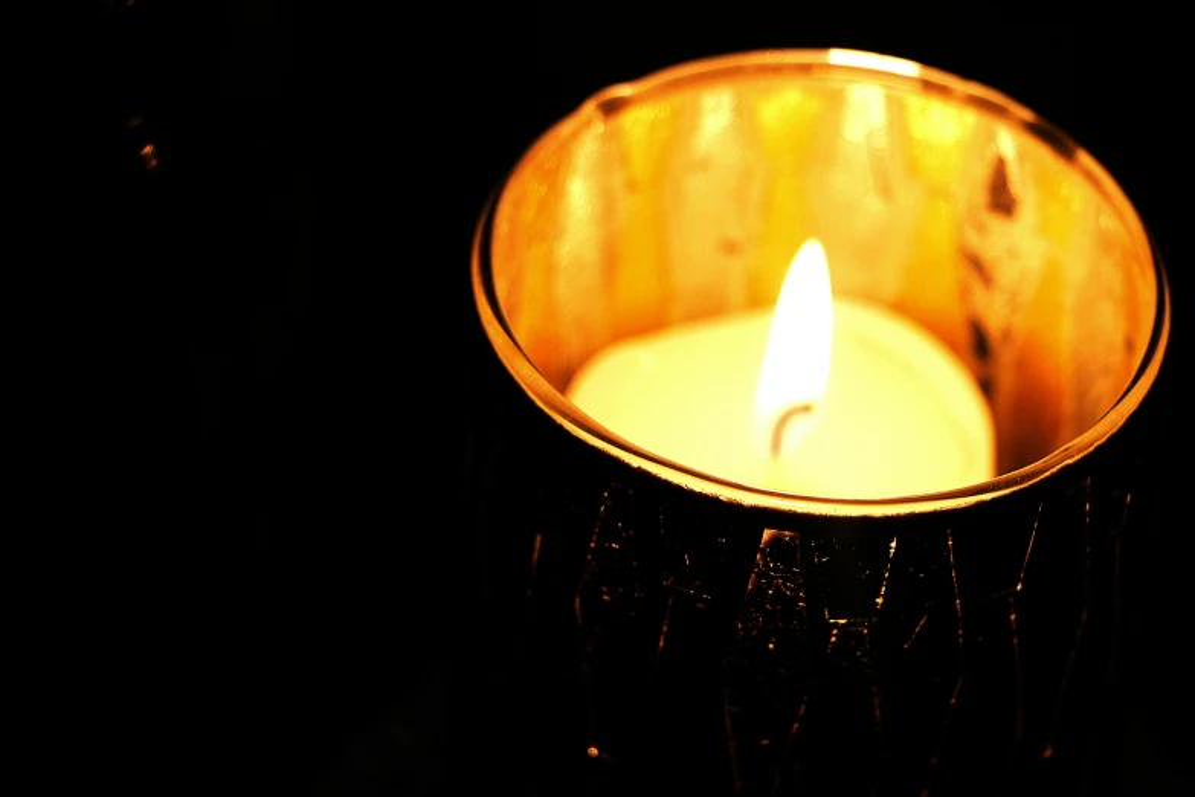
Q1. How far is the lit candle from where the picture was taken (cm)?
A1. 16.7 cm.

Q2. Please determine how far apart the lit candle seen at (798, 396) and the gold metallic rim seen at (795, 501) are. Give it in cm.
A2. 3.8 cm.

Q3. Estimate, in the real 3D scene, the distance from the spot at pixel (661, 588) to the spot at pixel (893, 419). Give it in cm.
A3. 5.5 cm.

